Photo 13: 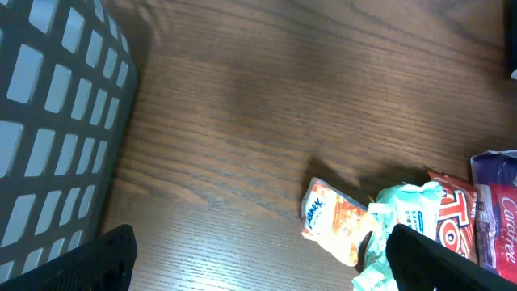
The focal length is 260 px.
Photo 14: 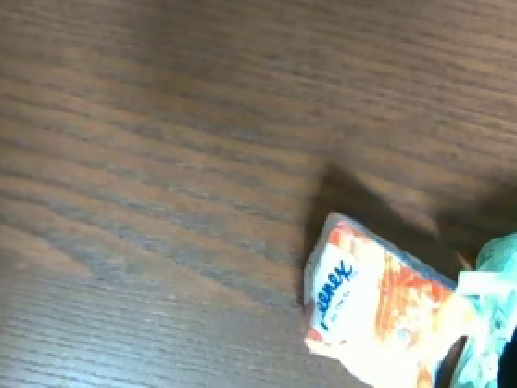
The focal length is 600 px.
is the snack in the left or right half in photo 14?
right
